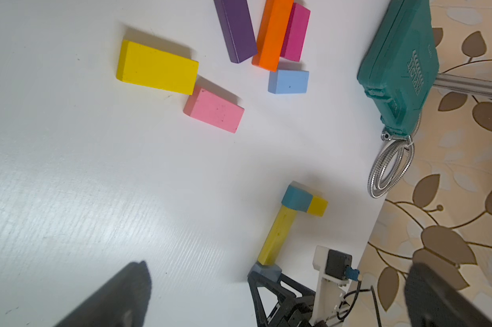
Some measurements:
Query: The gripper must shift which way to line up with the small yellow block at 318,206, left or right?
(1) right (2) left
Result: 1
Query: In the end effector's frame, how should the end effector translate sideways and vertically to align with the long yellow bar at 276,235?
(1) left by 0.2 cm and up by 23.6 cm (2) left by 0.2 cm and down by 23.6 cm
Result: 2
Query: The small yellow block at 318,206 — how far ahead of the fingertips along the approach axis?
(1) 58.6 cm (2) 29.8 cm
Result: 2
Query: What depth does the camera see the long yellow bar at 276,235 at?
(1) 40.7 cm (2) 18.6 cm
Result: 1
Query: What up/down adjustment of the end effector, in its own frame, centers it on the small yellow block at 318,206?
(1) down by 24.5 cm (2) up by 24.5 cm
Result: 1
